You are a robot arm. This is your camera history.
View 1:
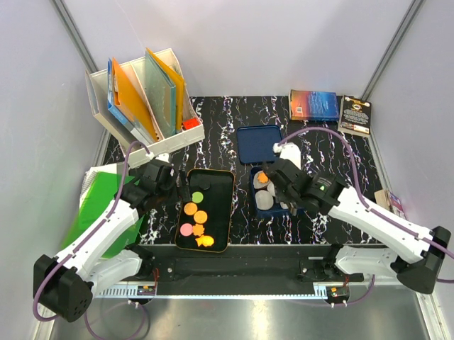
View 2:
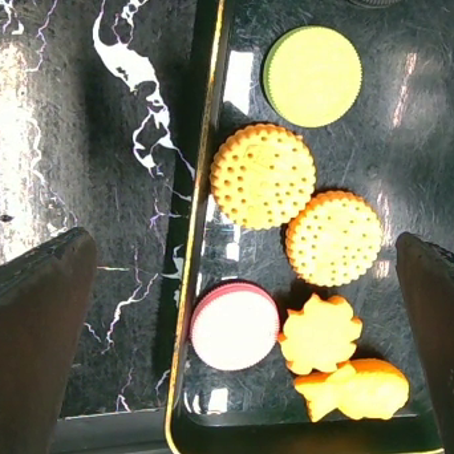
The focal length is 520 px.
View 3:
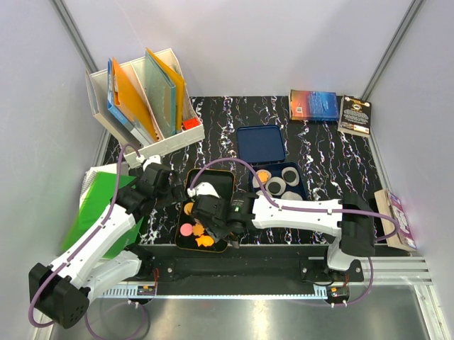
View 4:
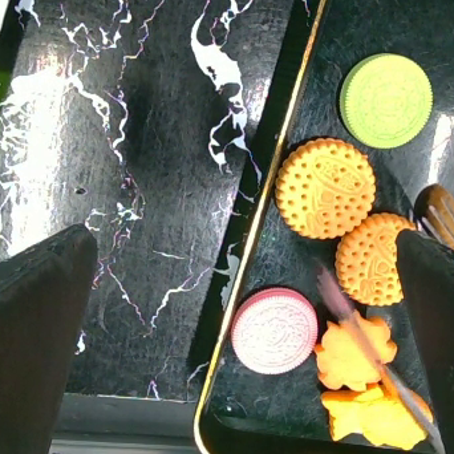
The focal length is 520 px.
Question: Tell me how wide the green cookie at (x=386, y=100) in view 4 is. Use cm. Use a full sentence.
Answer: A gripper closing on the green cookie at (x=386, y=100) in view 4 needs an opening of about 4.5 centimetres.

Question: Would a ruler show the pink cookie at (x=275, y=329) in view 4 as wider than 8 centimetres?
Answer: no

